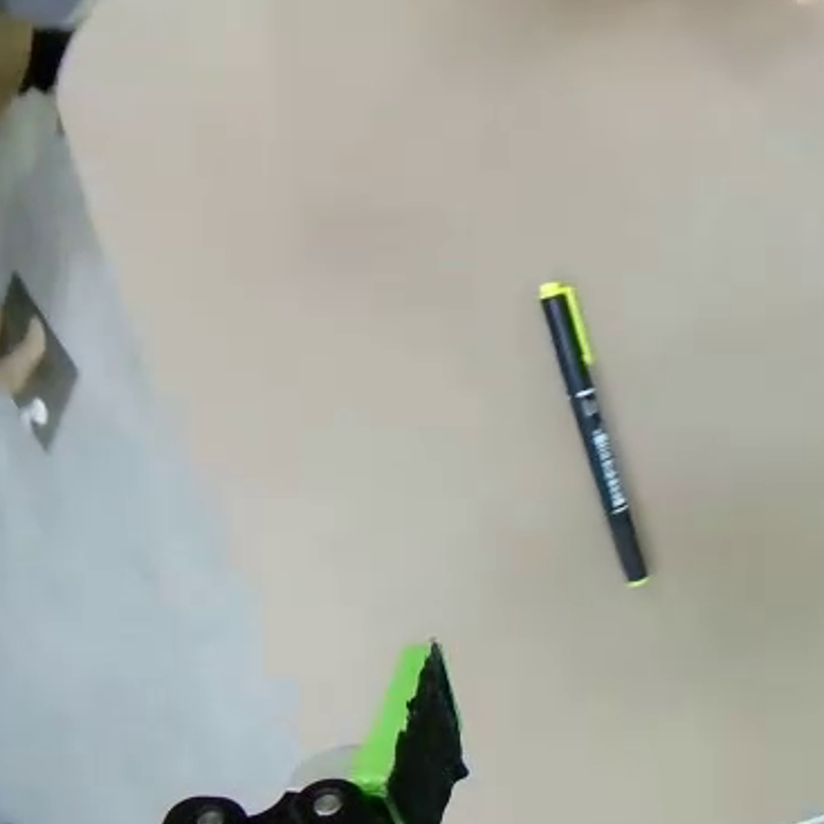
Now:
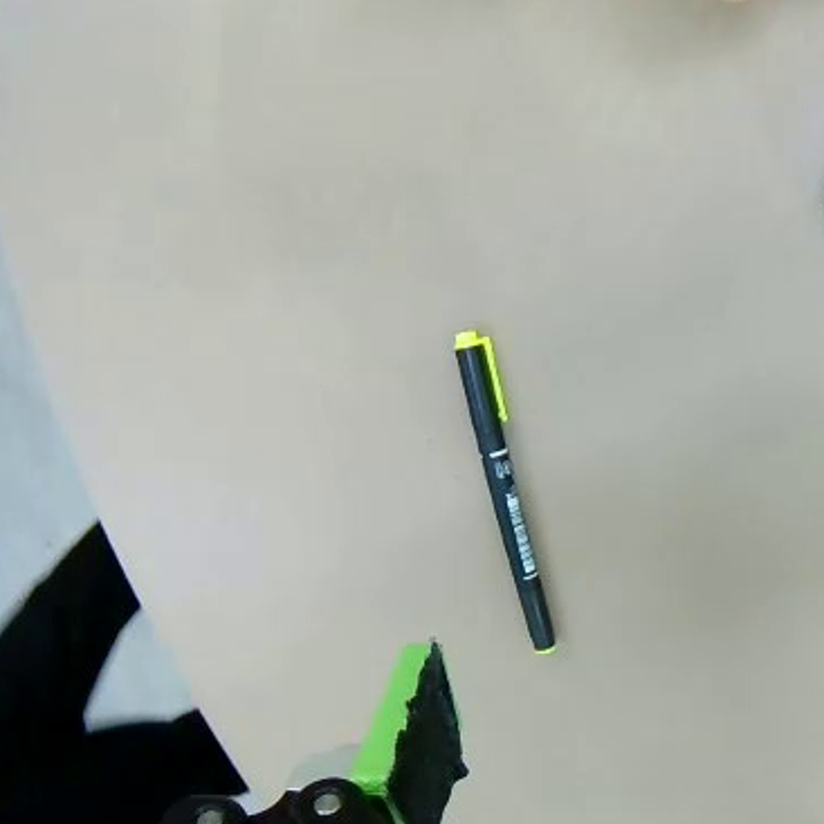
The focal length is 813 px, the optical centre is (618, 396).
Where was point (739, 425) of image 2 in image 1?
[807, 348]
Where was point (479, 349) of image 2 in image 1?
[562, 297]
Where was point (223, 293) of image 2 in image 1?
[321, 270]
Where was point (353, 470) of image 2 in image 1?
[450, 423]
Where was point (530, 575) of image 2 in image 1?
[620, 508]
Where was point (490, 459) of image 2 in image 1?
[577, 398]
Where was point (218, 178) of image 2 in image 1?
[311, 167]
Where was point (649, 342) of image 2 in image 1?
[718, 277]
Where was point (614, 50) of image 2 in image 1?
[662, 19]
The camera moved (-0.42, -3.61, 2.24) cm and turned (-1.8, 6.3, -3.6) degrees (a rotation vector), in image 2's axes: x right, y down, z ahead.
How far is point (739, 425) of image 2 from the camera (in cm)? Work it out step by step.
Same point in image 1: (807, 348)
Lens distortion: small
Without the rotation = (807, 348) rotated by (1.8, -6.3, 3.6) degrees = (718, 332)
Parallax in y = 332 - 425 = -93 px
Pixels from centre = 332 - 396 = -64 px
Depth = (focal length × move down - pixels from centre × move ahead) / parallax = (813 × (-3.61) - (-64) × 2.24) / (-93) = (-2934.93 - (-143.36)) / (-93) = -2791.57 / (-93) = 30.0 cm
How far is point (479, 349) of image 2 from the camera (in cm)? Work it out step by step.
Same point in image 1: (562, 297)
Lens distortion: small
Without the rotation = (562, 297) rotated by (1.8, -6.3, 3.6) degrees = (478, 263)
Parallax in y = 263 - 349 = -86 px
Pixels from centre = 263 - 396 = -133 px
Depth = (focal length × move down - pixels from centre × move ahead) / parallax = (813 × (-3.61) - (-133) × 2.24) / (-86) = (-2934.93 - (-297.92)) / (-86) = -2637.01 / (-86) = 30.7 cm
